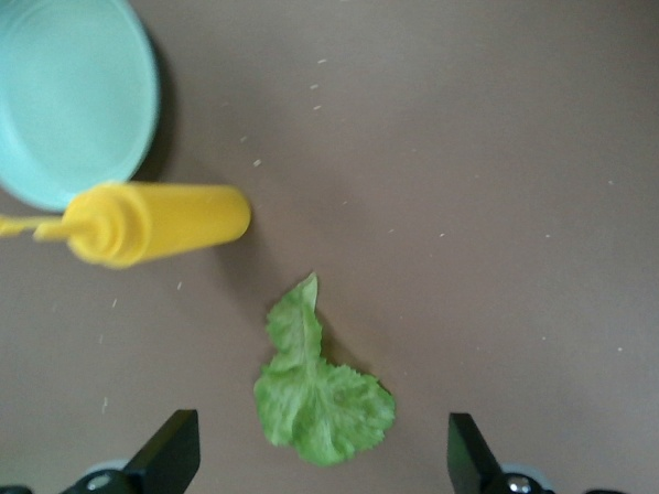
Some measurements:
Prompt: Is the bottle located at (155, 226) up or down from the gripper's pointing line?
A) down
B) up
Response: B) up

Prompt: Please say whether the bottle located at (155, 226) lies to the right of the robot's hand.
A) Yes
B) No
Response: B) No

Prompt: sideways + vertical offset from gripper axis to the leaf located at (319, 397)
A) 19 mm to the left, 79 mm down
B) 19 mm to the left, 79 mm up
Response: A) 19 mm to the left, 79 mm down

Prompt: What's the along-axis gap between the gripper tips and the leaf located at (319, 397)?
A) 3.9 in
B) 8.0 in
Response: B) 8.0 in

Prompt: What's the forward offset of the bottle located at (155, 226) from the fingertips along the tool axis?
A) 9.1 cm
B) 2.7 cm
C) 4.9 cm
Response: A) 9.1 cm

